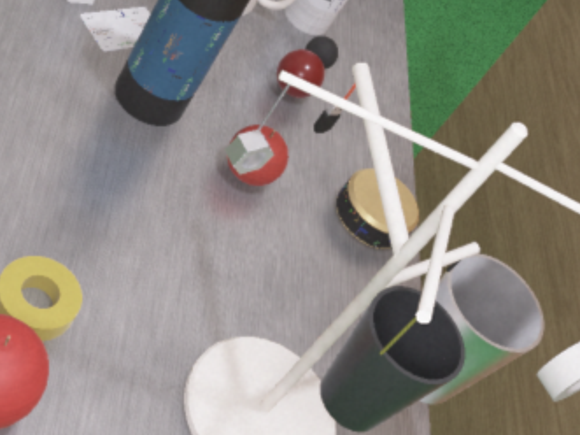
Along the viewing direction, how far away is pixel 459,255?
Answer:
~803 mm.
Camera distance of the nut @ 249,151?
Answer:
~661 mm.
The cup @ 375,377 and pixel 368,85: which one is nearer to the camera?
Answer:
The cup @ 375,377.
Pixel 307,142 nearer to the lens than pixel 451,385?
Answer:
No.
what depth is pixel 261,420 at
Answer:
~893 mm.
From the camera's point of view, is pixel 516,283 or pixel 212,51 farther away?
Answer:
Pixel 212,51.
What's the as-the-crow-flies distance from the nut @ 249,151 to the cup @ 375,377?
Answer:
~158 mm.
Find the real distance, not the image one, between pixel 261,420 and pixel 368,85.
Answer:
~294 mm.
